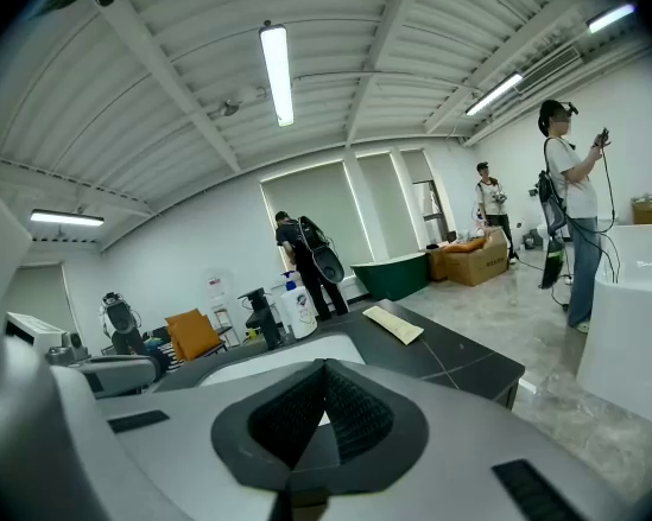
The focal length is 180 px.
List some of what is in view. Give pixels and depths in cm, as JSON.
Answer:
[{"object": "packet", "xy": [394, 322], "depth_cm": 41.5}, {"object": "bottle", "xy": [293, 309], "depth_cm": 50.5}]

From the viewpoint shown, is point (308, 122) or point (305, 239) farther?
point (308, 122)

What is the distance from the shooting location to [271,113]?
1966 mm

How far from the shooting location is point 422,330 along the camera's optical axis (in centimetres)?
32.9

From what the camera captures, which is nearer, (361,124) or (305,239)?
(305,239)

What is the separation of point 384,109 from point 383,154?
976mm

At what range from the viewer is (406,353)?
1.012ft

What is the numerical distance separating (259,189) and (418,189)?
323.3cm

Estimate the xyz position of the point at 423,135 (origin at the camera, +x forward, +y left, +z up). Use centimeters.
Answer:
(306.2, -199.0, 259.2)

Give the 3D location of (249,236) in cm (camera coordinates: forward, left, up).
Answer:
(292.7, 129.4, 41.5)

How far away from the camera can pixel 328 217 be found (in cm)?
320.9

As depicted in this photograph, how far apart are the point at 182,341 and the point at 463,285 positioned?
352.0cm

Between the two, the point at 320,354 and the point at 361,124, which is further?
the point at 361,124

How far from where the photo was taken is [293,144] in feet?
9.177

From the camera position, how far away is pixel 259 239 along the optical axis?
116.13 inches

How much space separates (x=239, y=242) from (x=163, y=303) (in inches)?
76.50

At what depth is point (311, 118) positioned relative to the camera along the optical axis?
7.582 feet

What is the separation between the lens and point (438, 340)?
0.994ft
